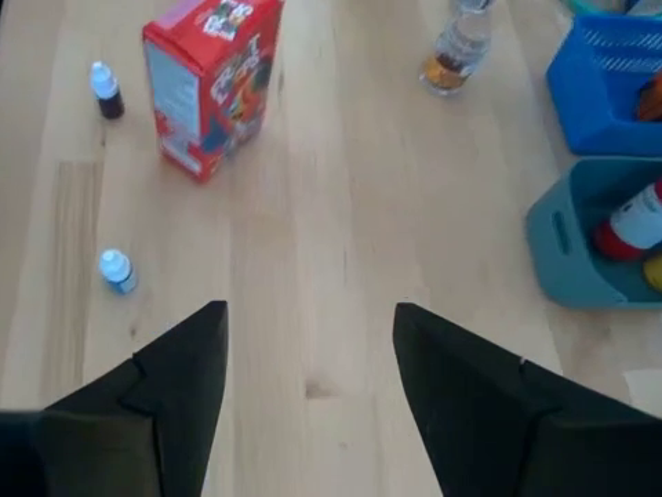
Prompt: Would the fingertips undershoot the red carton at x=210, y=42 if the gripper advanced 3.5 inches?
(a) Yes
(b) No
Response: a

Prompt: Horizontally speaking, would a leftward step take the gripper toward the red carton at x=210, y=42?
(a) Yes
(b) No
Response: a

